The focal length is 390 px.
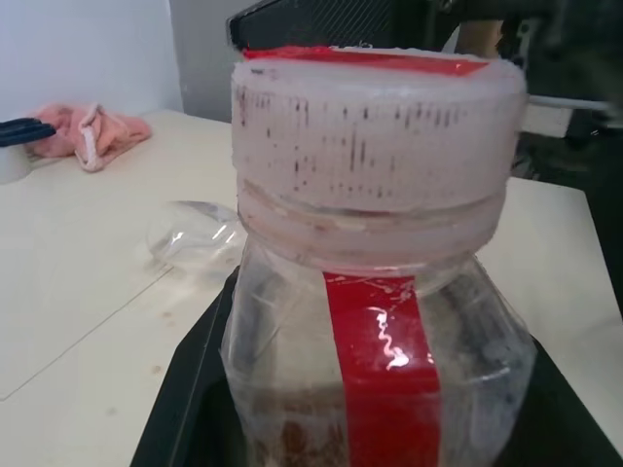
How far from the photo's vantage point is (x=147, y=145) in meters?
0.602

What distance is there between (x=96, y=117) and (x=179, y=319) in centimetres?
40.9

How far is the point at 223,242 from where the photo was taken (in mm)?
328

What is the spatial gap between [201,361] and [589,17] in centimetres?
12.0

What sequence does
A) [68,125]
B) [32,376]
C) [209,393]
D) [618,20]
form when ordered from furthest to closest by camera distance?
[68,125], [32,376], [618,20], [209,393]

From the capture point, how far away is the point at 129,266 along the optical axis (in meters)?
0.342

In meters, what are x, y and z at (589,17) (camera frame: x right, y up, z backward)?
(0.069, 0.054, -0.094)

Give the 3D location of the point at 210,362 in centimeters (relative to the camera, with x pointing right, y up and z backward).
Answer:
(-1.7, -2.1, -6.3)

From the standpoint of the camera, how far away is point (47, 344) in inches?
10.57

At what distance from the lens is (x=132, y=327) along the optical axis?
0.285m

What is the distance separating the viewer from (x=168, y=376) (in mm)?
63

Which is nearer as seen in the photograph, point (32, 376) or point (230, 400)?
point (230, 400)

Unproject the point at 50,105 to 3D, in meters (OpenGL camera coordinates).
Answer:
(-0.393, 0.197, -0.566)

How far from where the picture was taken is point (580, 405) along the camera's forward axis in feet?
0.199

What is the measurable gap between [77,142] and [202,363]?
0.583 meters

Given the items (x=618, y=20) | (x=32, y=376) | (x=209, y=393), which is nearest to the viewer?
(x=209, y=393)

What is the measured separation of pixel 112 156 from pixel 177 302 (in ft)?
1.134

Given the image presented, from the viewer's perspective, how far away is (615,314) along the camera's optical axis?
302mm

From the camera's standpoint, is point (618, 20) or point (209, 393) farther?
point (618, 20)

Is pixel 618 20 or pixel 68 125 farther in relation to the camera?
pixel 68 125

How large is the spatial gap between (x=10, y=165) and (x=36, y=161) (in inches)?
2.55

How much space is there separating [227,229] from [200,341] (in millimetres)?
268

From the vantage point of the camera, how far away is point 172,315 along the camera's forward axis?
296 mm
